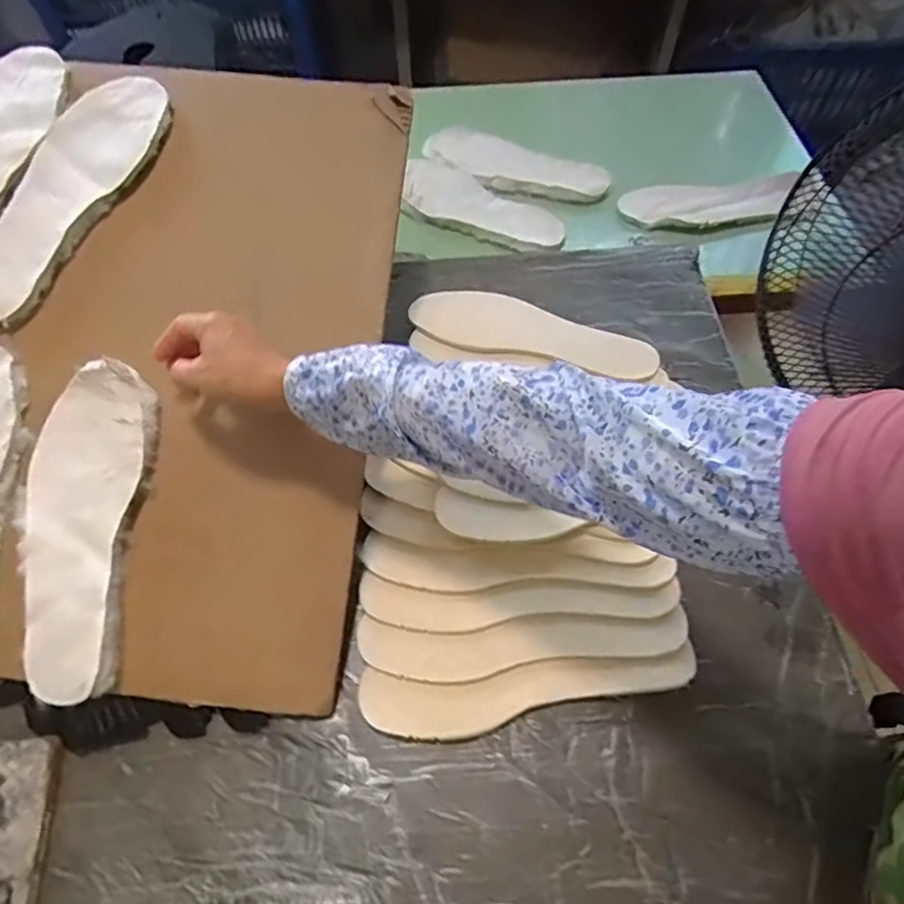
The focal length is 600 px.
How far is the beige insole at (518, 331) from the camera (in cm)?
66.7
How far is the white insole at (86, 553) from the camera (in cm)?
50.4
